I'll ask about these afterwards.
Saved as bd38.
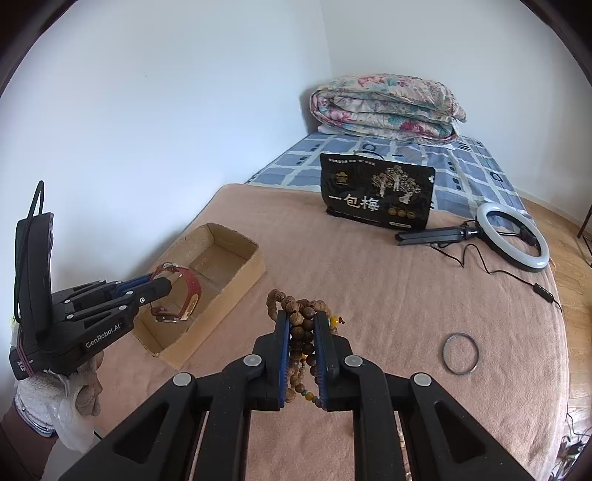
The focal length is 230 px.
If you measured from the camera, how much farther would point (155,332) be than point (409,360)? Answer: About 7.8 cm.
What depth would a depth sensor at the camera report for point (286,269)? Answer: About 42.3 cm.
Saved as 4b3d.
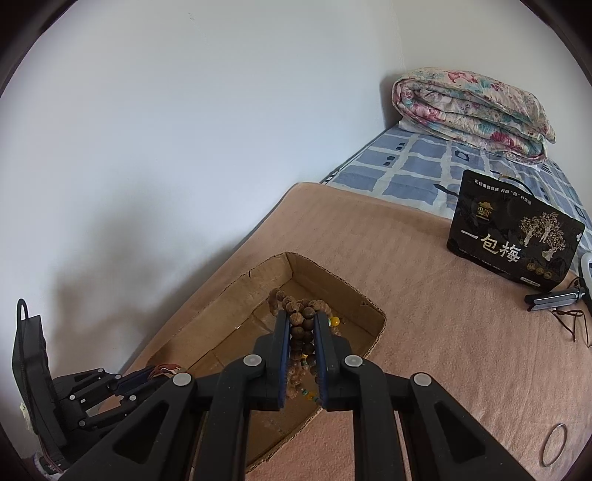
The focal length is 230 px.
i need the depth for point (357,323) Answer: About 26.9 cm.
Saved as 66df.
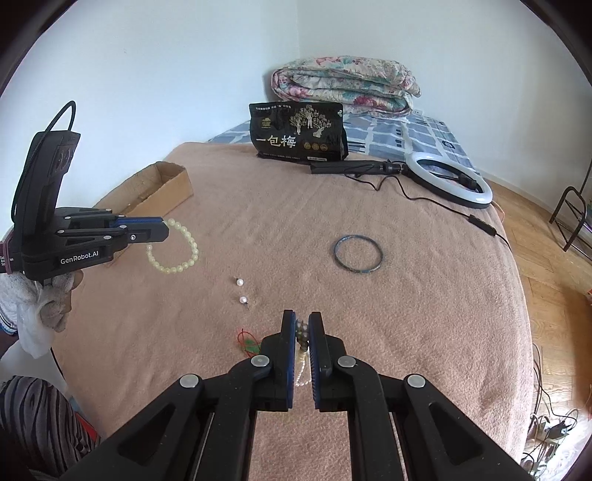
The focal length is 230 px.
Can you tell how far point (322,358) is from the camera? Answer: About 7.6 cm.
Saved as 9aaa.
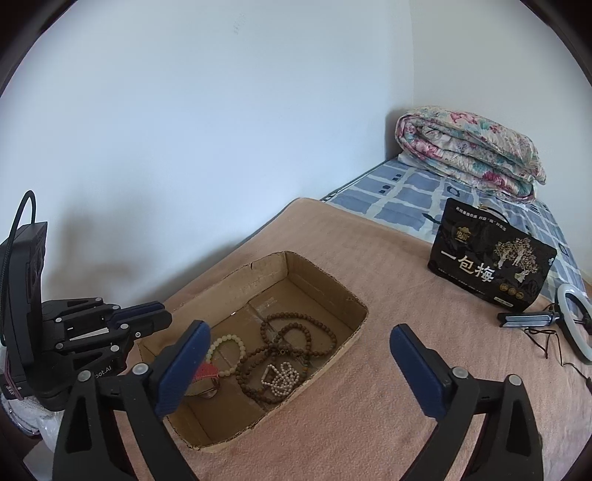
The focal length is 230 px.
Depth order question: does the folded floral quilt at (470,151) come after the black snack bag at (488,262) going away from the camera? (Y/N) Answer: Y.
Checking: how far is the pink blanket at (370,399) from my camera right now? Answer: About 22.7 cm.
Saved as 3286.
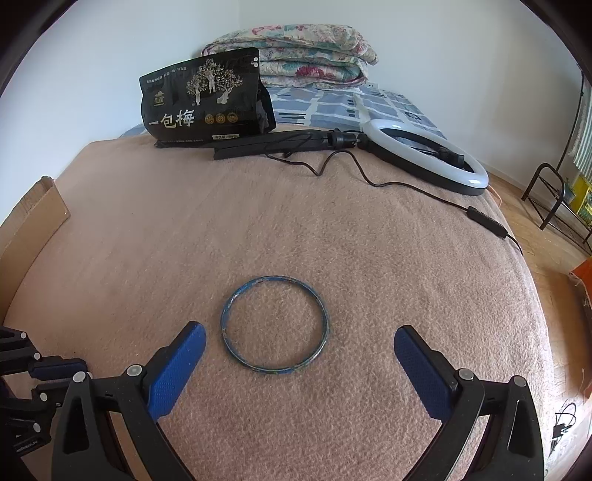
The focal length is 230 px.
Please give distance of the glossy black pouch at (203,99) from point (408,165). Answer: About 31.1 cm.
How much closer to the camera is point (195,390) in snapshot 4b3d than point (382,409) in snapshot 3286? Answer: 4.7 cm.
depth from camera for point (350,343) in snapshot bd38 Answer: About 30.9 cm.
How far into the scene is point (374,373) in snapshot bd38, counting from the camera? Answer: About 6.6 cm.
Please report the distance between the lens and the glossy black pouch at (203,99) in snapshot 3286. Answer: About 25.5 cm.
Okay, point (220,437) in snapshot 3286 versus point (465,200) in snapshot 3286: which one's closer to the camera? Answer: Point (220,437) in snapshot 3286.
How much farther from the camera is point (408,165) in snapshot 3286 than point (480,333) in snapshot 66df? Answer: 6.3 cm.
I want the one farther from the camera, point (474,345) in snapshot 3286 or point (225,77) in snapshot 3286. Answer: Point (225,77) in snapshot 3286.
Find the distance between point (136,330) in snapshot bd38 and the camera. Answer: About 30.5 cm.
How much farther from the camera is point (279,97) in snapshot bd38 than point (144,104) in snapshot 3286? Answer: 51.1 cm.
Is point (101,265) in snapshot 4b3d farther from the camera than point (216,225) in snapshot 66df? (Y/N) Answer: N.
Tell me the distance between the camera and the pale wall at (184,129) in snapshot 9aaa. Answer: About 28.4 cm.
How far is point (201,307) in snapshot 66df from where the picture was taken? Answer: About 26.4 cm.
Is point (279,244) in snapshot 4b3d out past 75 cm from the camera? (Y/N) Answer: N.
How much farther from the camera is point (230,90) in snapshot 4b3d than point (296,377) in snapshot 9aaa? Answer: 4.3 cm.
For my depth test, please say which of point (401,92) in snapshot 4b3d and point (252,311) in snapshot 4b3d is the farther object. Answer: Point (401,92) in snapshot 4b3d.
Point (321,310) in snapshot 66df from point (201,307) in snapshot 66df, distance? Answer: About 14.8 cm.
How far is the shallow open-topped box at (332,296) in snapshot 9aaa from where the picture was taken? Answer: About 30.9 cm.
